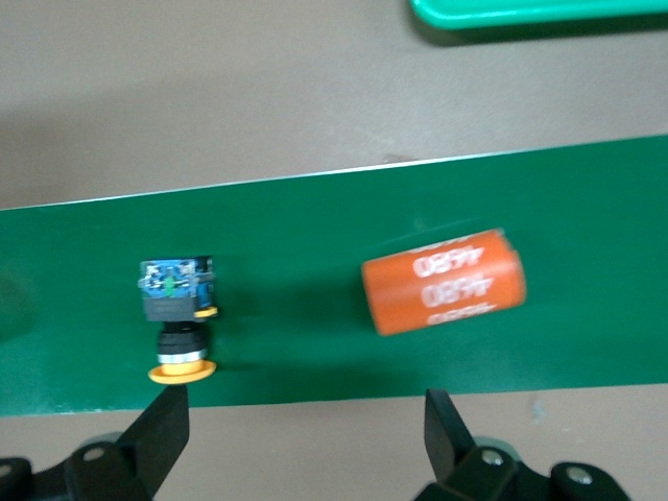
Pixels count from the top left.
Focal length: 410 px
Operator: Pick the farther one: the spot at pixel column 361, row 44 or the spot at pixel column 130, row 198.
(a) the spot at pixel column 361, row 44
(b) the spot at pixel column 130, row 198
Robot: (a) the spot at pixel column 361, row 44
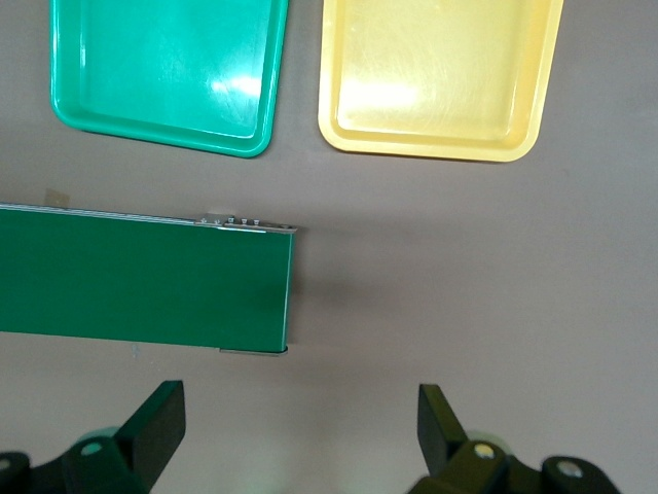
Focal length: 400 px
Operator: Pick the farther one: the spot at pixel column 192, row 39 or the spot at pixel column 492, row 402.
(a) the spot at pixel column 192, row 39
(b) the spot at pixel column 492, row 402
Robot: (b) the spot at pixel column 492, row 402
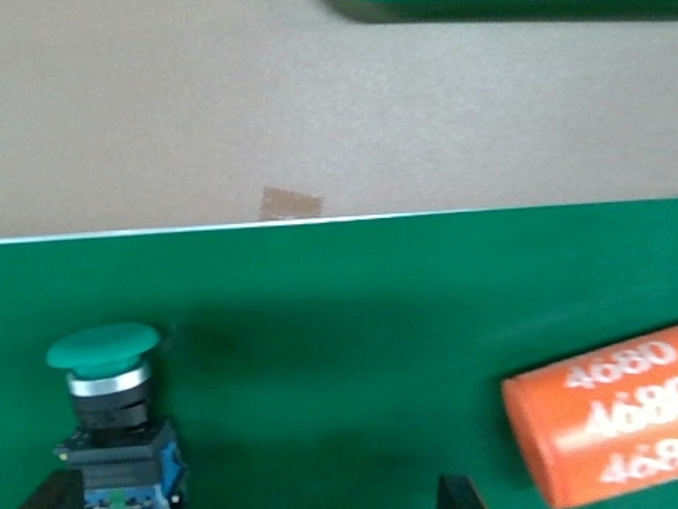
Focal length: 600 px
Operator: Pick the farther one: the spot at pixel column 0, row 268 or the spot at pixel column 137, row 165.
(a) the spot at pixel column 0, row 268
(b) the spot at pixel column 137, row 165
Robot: (b) the spot at pixel column 137, row 165
